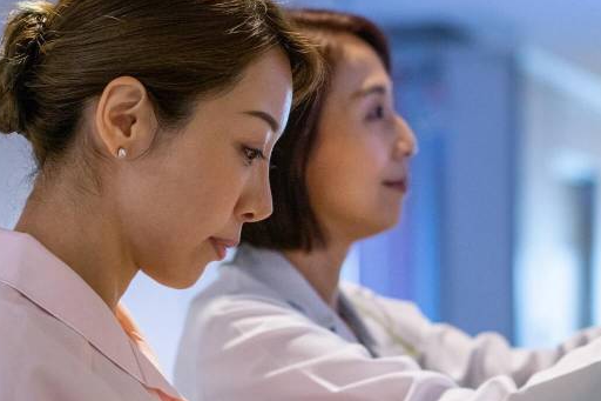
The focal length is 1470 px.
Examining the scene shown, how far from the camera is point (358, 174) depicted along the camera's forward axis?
209 cm

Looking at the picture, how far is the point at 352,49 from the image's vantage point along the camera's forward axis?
215cm

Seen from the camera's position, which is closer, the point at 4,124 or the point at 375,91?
the point at 4,124

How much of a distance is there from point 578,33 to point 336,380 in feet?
18.3

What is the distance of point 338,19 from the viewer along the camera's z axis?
86.1 inches

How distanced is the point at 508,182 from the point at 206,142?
584 centimetres

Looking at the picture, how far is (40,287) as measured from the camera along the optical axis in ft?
4.07

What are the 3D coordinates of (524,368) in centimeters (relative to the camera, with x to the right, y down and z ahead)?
(34, 26, 222)

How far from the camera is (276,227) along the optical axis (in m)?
2.05

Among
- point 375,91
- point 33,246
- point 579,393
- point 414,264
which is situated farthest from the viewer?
point 414,264

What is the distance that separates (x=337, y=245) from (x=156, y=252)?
0.81m

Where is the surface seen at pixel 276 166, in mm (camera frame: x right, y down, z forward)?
(-33, -47, 2068)

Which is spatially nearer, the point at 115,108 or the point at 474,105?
the point at 115,108

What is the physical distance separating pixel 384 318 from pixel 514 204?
15.9ft

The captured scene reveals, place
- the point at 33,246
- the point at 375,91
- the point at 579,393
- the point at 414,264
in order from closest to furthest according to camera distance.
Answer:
the point at 33,246
the point at 579,393
the point at 375,91
the point at 414,264

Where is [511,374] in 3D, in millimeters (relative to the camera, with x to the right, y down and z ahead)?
(320, 265, 2217)

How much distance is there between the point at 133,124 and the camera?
1.28 m

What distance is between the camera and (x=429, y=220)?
7.03 metres

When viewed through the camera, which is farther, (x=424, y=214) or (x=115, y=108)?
(x=424, y=214)

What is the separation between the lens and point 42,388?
1.16 meters

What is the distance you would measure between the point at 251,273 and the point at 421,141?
5.16 m

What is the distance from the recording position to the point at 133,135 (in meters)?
1.27

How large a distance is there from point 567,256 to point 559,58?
55.3 inches
